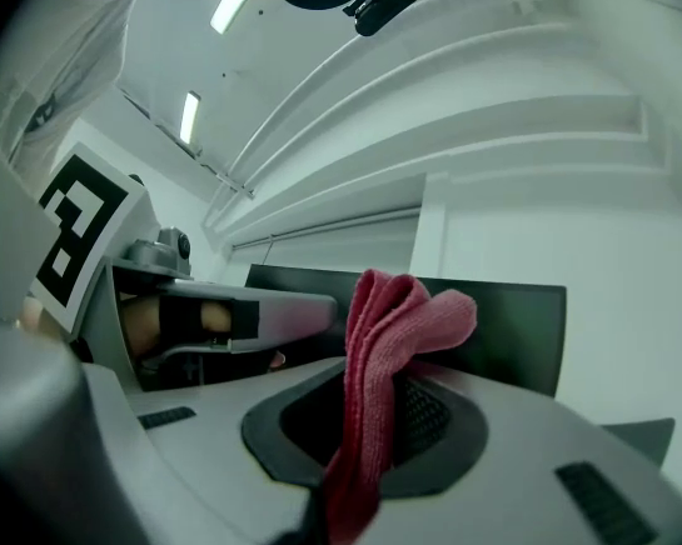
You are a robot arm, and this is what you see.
Query: Give me the depth of the spot at pixel <208, 219>.
Options: 281 centimeters | 566 centimeters
Result: 281 centimeters
Query: Tell me: the spot at pixel <459, 216> or the spot at pixel <377, 181>, which is nearer the camera?
Options: the spot at pixel <459, 216> | the spot at pixel <377, 181>
Result: the spot at pixel <459, 216>
Query: Which of these two is further from the camera: the spot at pixel <409, 179>, the spot at pixel <378, 234>?
Options: the spot at pixel <409, 179> | the spot at pixel <378, 234>
Result: the spot at pixel <378, 234>
